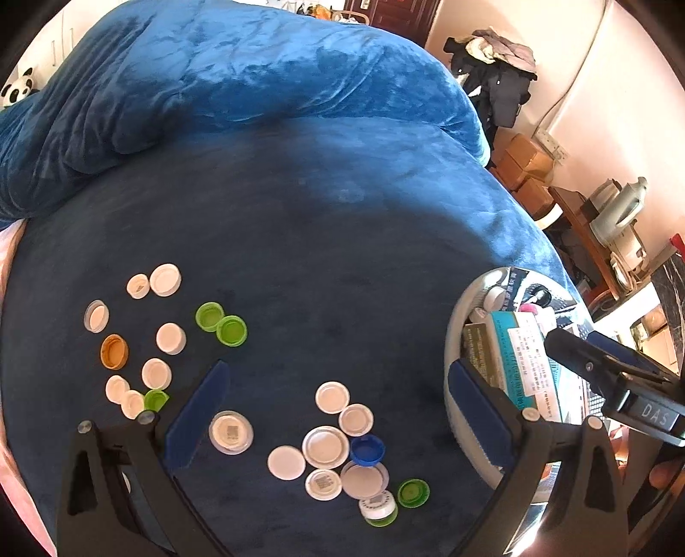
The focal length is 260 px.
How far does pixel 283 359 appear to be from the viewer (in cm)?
24.3

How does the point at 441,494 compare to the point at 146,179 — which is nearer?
the point at 441,494

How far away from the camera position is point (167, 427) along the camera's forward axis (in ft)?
0.19

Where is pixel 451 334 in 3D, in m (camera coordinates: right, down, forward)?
(0.092, 0.041, 0.204)

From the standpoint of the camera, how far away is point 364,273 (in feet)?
1.01

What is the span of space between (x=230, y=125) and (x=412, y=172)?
35.2 centimetres

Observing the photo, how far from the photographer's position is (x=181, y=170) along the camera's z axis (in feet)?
1.20

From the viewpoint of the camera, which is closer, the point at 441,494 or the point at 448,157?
the point at 441,494

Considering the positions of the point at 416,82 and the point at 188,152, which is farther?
the point at 416,82

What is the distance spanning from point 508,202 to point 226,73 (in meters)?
0.58

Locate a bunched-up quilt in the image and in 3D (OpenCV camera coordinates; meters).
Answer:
(214, 86), at (-0.208, -0.327, 0.303)

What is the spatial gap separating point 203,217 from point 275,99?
258 mm

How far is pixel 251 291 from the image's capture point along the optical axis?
0.28 meters

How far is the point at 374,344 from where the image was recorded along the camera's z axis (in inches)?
10.37

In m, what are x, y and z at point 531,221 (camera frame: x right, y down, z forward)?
(0.401, -0.134, 0.439)

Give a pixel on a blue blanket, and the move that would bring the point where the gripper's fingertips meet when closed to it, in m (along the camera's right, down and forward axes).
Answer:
(321,223), offset (-0.026, -0.116, 0.210)

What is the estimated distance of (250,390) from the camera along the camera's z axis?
0.22m

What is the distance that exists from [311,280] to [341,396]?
0.429ft

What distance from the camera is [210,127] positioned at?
38.2cm
